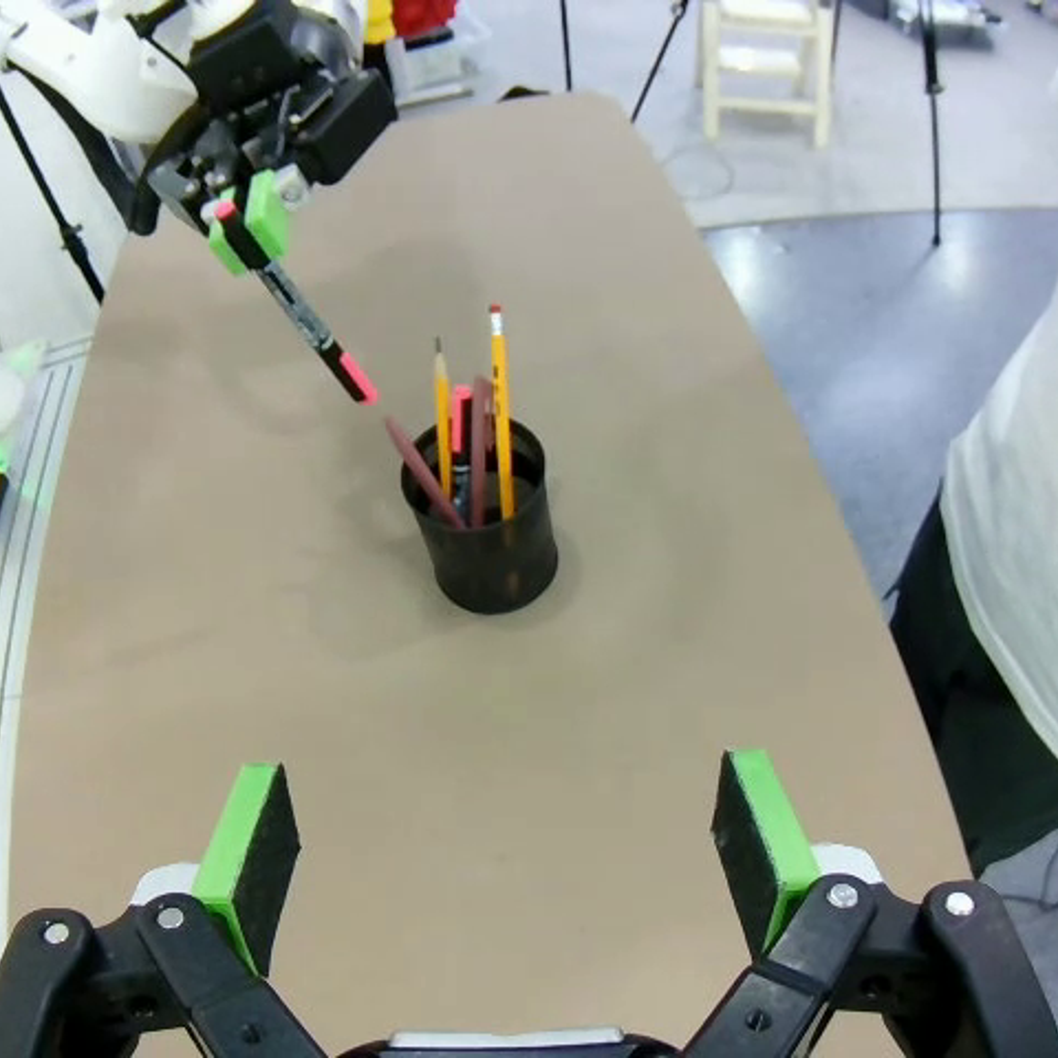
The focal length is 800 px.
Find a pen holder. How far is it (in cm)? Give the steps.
Location: (494, 567)
Edge pixels: (428, 548), (547, 502)
Apparent size = sqrt((547 - 428)**2 + (548 - 502)**2) = 128 px
Physical size ~ 7.5 cm
Depth = focal length * physical size / apparent size = 800 * 7.5 / 128 = 46.9 cm
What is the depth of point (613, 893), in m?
0.403
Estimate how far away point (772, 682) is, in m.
0.454
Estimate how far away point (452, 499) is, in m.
0.472
